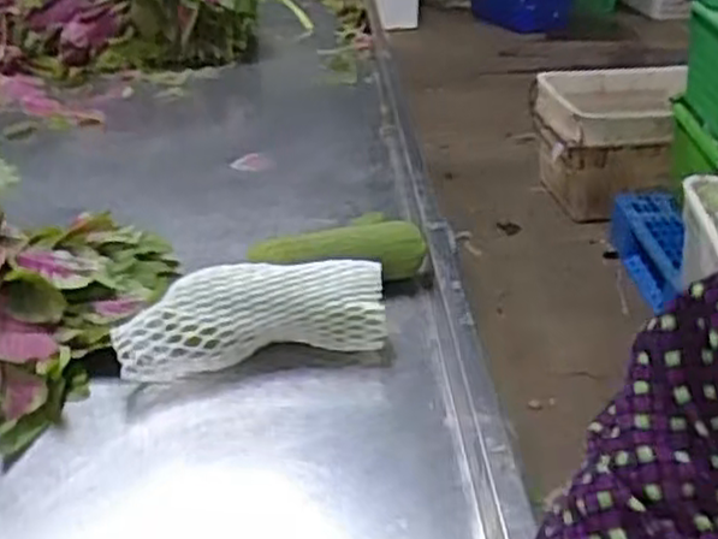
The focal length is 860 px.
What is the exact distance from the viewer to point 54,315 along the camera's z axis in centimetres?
75.4

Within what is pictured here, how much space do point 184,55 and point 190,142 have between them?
1.035ft

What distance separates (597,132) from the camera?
2512mm

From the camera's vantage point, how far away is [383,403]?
69.5cm

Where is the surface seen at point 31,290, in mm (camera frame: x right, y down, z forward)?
(-276, 17, 759)

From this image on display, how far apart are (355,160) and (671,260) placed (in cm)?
136.8

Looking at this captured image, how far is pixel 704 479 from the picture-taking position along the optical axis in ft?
1.104

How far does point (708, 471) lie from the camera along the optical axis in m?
0.336

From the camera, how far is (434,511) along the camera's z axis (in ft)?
1.927

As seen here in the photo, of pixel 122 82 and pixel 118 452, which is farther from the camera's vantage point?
pixel 122 82

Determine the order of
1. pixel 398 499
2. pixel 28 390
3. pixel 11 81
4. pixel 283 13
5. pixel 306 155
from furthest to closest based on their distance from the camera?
pixel 283 13 > pixel 11 81 > pixel 306 155 > pixel 28 390 > pixel 398 499

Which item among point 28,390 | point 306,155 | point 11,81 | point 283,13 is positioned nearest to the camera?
point 28,390

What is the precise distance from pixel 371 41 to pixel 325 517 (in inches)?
45.61

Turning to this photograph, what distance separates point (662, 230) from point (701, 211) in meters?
0.424

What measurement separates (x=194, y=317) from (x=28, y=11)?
2.744ft

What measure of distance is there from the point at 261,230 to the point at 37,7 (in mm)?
658

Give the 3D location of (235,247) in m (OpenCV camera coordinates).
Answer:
(-0.126, -0.023, 0.902)

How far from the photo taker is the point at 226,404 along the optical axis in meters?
0.694

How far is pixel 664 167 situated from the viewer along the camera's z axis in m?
2.444

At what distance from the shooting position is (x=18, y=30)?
1326mm

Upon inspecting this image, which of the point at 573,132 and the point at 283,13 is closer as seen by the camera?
the point at 283,13

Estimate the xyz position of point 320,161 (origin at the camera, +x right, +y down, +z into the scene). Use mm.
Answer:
(-47, -135, 1084)

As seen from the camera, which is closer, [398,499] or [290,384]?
[398,499]
